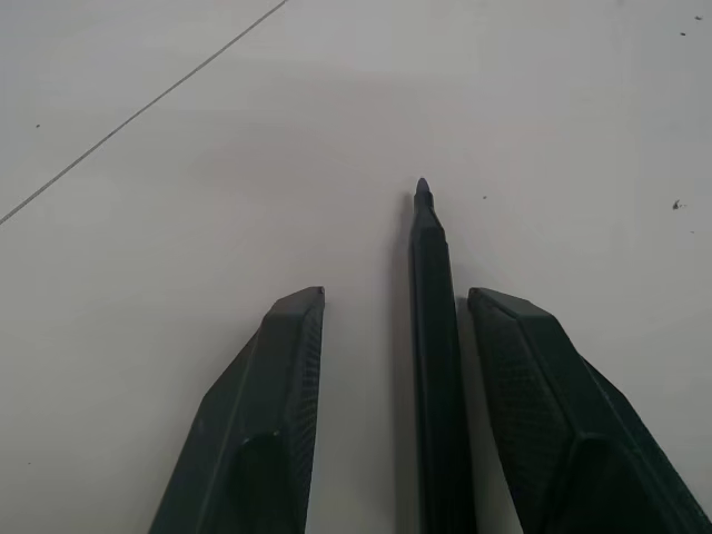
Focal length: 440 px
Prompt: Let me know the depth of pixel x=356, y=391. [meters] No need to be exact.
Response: 0.09 metres

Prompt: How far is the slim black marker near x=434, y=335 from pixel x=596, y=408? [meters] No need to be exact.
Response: 0.04 metres

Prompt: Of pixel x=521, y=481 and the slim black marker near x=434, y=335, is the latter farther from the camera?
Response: yes

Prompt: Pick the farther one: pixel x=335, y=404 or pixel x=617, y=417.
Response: pixel x=335, y=404

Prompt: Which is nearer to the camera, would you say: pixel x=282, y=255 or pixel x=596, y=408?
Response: pixel x=596, y=408

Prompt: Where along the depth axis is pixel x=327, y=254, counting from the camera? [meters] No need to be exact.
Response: 0.11 metres

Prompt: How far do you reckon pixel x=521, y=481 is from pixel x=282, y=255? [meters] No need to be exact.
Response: 0.07 metres

